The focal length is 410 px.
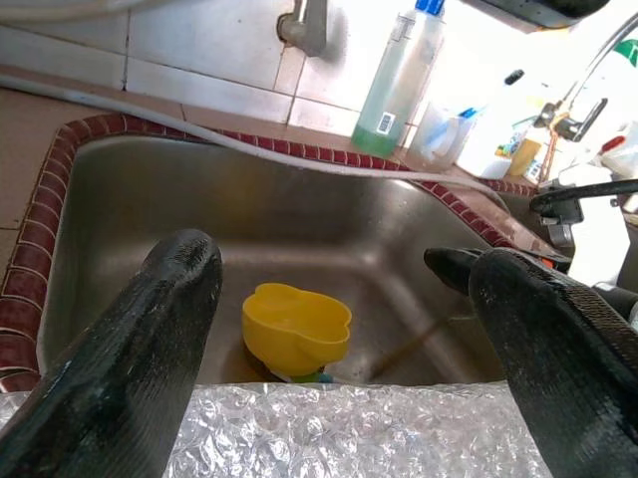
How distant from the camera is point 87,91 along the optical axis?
1.275ft

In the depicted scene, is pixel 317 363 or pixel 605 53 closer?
pixel 317 363

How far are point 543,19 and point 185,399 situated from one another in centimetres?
62.5

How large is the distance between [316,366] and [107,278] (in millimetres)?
216

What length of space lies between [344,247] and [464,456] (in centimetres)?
42.3

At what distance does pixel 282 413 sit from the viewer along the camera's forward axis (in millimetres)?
126

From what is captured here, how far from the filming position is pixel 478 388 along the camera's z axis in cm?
16.4

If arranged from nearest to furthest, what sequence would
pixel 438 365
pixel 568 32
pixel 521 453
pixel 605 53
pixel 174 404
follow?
pixel 174 404 < pixel 521 453 < pixel 438 365 < pixel 568 32 < pixel 605 53

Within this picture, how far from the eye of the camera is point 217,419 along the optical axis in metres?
0.118

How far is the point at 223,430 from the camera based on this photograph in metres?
0.116

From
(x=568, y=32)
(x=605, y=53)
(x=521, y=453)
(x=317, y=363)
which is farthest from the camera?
(x=605, y=53)

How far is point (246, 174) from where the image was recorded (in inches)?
17.32

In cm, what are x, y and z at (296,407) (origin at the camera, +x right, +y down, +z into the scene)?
(-0.9, 5.5, 12.9)

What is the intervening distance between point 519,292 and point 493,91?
51.3cm

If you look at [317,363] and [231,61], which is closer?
[317,363]

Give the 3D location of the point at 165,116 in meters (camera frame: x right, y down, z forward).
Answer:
(-0.152, -0.119, 0.383)

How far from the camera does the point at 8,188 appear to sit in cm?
23.2

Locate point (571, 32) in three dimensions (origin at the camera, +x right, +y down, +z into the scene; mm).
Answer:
(352, -293, 561)

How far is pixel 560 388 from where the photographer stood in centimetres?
6.9

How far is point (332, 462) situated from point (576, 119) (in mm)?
718

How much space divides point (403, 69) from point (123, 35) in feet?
1.016

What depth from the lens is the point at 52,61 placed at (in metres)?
0.384
